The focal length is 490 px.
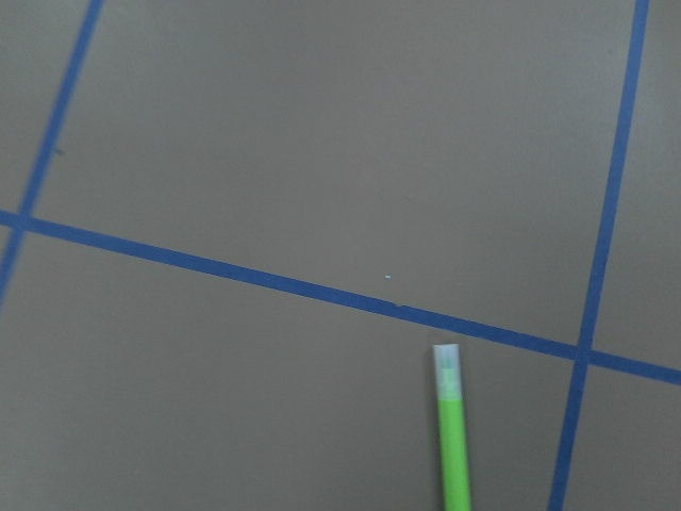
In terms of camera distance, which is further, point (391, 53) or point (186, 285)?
point (391, 53)

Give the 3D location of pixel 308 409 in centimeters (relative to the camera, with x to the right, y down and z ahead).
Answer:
(-2.2, 10.3, 33.6)

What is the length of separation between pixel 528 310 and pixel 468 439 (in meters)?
0.098

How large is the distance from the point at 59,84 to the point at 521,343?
0.378 meters

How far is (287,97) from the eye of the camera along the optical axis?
0.360 meters

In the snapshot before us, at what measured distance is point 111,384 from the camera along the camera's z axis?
0.334 m

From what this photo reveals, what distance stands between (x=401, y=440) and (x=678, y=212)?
259 millimetres

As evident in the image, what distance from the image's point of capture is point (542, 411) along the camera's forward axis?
34.0 centimetres

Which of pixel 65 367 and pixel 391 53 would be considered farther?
pixel 391 53

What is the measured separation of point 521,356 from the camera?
0.344 metres

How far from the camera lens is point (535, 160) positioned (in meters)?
0.360

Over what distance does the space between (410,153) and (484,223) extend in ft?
0.240

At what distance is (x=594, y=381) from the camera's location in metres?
0.344

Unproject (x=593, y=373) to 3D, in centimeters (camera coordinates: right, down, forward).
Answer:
(17.6, 8.1, 34.4)

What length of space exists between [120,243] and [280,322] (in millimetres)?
124

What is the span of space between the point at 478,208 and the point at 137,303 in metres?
0.248

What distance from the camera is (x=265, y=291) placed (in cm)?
34.4

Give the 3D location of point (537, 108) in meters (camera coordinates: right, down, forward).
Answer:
(0.146, -0.111, 0.365)

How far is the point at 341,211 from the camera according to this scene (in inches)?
13.85

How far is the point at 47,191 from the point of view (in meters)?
0.347
